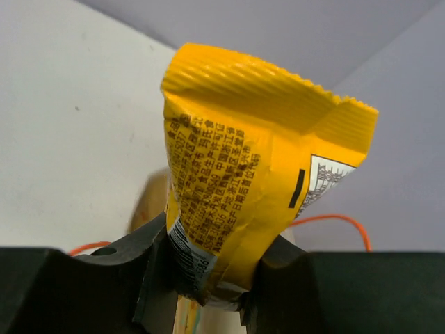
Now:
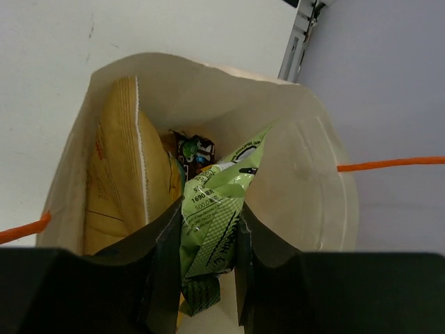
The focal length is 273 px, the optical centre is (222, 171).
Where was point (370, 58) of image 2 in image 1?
hidden
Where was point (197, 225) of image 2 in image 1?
moved
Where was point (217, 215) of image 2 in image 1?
moved
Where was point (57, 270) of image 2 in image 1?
on the gripper
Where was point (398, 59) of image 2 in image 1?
hidden
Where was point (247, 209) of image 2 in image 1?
on the gripper
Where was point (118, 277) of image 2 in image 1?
on the gripper
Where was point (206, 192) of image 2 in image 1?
moved
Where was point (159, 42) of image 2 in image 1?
hidden
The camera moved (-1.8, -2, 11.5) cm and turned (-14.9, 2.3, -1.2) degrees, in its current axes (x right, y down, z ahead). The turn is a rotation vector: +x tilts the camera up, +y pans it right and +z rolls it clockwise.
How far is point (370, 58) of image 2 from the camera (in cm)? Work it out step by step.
Same point in image 1: hidden, so can't triangulate
Depth by eye ≈ 35.3 cm
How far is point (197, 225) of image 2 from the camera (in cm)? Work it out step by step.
Same point in image 1: it moved, so can't triangulate
Depth by eye ≈ 11.4 cm
